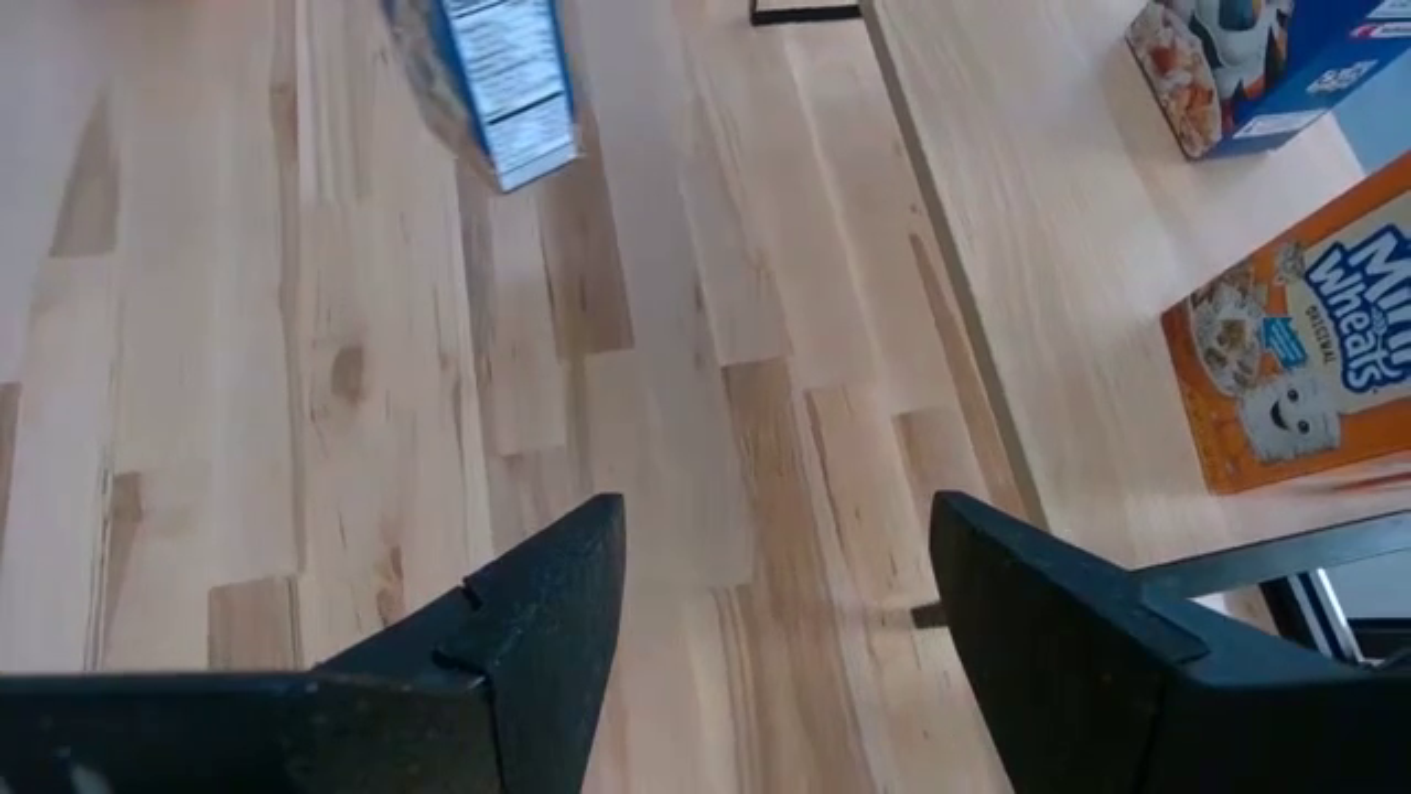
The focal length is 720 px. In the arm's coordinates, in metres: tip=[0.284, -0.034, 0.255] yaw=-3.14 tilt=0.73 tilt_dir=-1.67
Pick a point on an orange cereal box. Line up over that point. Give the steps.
Orange cereal box: at (1290, 331)
Going straight down, the gripper lands at: (690, 628)
Error right in the image ≈ 0.170 m
Error up in the image ≈ 0.076 m
Image right, in the arm's axes = (cos(yaw), sin(yaw)) = (cos(-3.14), sin(-3.14)) = (-1.000, -0.002)
Image up, in the arm's axes = (-sin(yaw), cos(yaw)) = (0.002, -1.000)
Move = error right × image right + error up × image up = 0.170 × (-1.000, -0.002) + 0.076 × (0.002, -1.000) = (-0.170, -0.076) m
Target = tip + move = (0.284, -0.034) + (-0.170, -0.076) = (0.114, -0.110) m
Distance to move = √((-0.170)² + (-0.076)²) = 0.186 m
Lined up before moving (within 0.02 m)? 0.186 ≥ 0.02, so no
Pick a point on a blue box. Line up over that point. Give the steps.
Blue box: at (1251, 62)
Going straight down, the gripper lands at: (690, 628)
Error right in the image ≈ 0.192 m
Error up in the image ≈ 0.191 m
Image right, in the arm's axes = (cos(yaw), sin(yaw)) = (cos(-3.14), sin(-3.14)) = (-1.000, -0.002)
Image up, in the arm's axes = (-sin(yaw), cos(yaw)) = (0.002, -1.000)
Move = error right × image right + error up × image up = 0.192 × (-1.000, -0.002) + 0.191 × (0.002, -1.000) = (-0.192, -0.191) m
Target = tip + move = (0.284, -0.034) + (-0.192, -0.191) = (0.092, -0.225) m
Distance to move = √((-0.192)² + (-0.191)²) = 0.271 m
Lined up before moving (within 0.02 m)? 0.271 ≥ 0.02, so no
